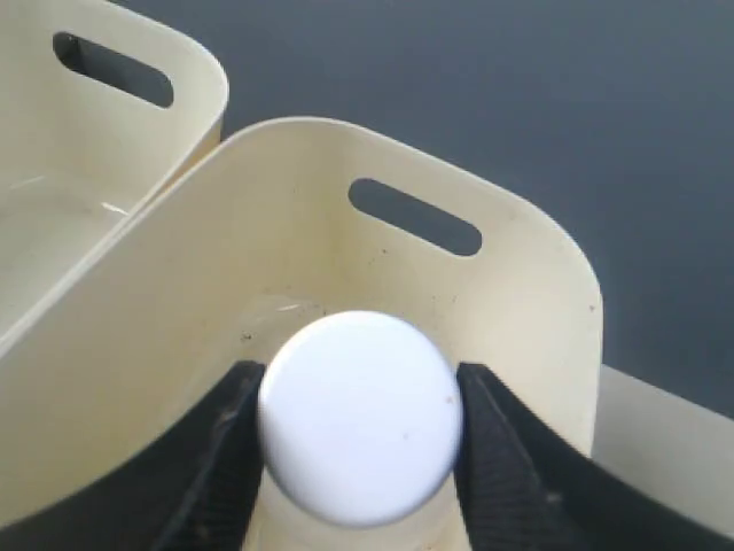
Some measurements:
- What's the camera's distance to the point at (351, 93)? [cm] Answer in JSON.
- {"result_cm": 35.2}
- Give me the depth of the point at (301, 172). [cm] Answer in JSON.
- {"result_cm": 28.5}
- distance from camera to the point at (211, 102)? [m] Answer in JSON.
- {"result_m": 0.283}
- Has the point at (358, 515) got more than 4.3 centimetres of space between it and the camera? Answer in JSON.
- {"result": true}
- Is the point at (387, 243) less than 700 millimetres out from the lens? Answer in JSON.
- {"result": true}
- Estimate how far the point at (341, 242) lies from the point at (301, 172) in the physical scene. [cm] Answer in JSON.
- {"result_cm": 5.3}
